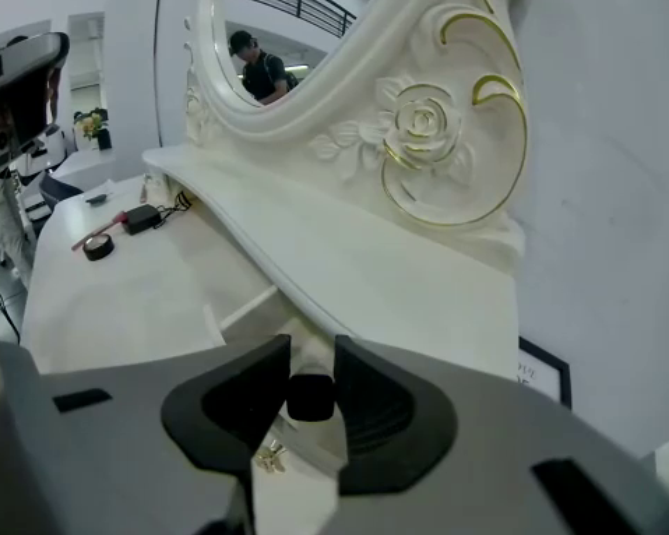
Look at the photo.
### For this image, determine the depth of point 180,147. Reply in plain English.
The distance between the camera and point 180,147 comes out to 41.3 cm.

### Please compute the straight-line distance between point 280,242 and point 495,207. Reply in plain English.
A straight line from point 280,242 to point 495,207 would be 17.9 cm long.

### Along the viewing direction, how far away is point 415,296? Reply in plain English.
From the viewpoint of this photo, point 415,296 is 14.3 cm away.

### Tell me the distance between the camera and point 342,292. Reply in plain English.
The z-distance from the camera to point 342,292 is 13.9 cm.

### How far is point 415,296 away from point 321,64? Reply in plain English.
The distance of point 415,296 from point 321,64 is about 23.5 cm.

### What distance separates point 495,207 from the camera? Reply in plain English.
The estimated depth of point 495,207 from the camera is 14.5 cm.

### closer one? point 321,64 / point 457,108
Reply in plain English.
Out of point 321,64 and point 457,108, closest to the camera is point 457,108.

